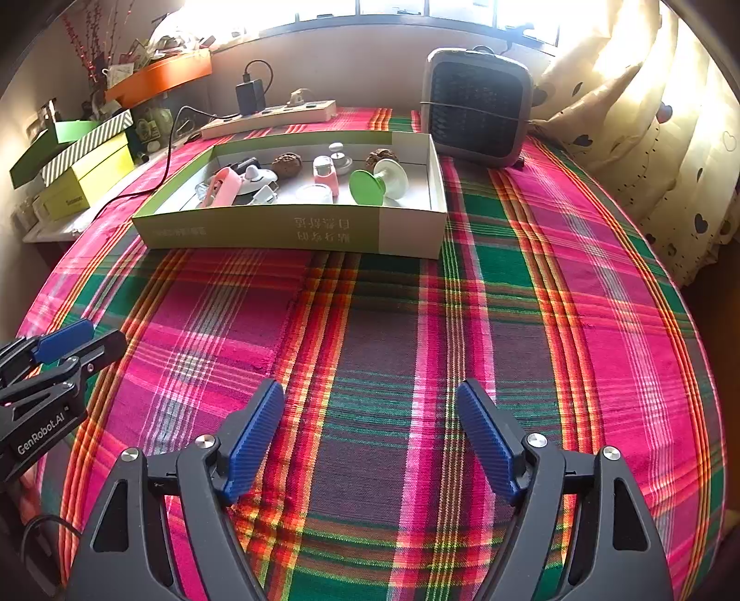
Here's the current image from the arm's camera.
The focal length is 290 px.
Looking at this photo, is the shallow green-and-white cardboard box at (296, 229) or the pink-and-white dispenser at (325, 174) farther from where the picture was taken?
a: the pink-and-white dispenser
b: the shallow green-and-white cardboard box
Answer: a
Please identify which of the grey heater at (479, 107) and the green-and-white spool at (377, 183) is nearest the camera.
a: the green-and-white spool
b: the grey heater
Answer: a
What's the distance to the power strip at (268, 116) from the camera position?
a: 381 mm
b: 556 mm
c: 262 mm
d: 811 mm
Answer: a
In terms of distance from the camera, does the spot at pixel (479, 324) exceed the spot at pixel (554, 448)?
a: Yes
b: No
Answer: a
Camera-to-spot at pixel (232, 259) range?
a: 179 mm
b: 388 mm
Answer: a
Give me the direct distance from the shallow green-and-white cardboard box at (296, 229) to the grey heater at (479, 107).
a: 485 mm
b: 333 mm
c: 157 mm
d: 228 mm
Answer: d
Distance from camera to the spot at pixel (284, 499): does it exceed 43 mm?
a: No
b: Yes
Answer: b
